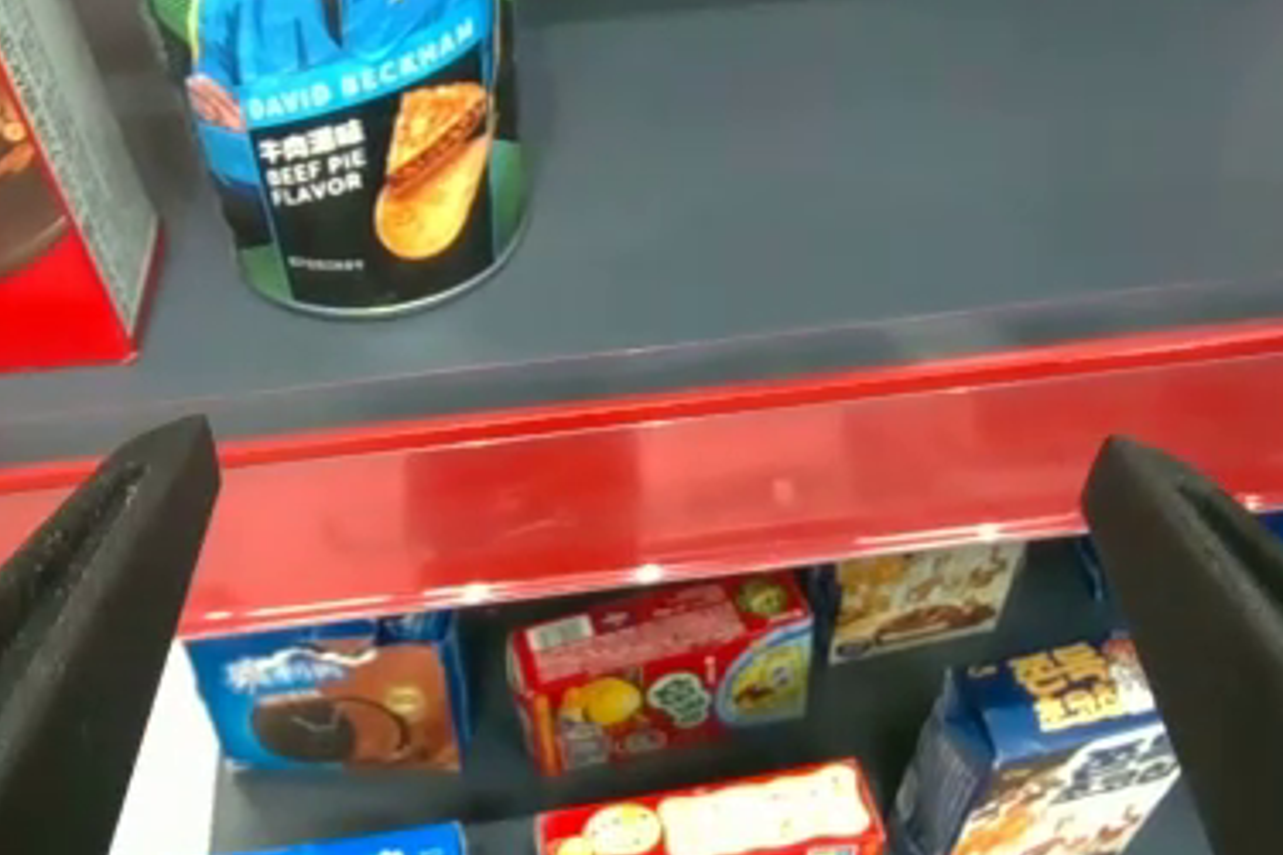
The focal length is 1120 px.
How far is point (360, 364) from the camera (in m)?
0.228
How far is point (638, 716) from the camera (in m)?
0.586
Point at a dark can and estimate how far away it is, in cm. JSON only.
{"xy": [330, 1], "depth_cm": 18.7}
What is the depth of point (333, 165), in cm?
20.9
